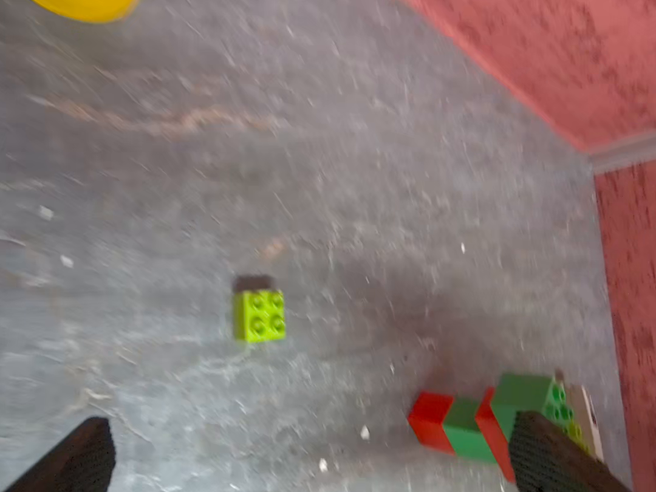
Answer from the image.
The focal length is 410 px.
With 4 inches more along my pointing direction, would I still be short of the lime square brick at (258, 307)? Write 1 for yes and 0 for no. 1
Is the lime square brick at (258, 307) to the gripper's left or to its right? left
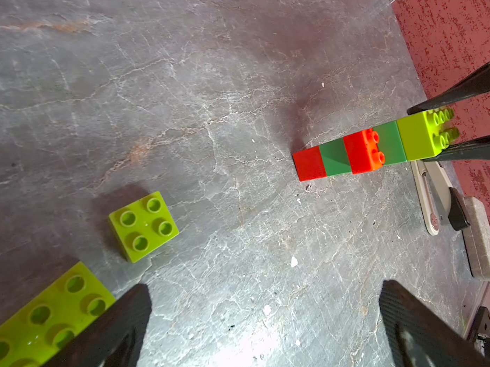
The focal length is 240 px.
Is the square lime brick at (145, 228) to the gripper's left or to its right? left
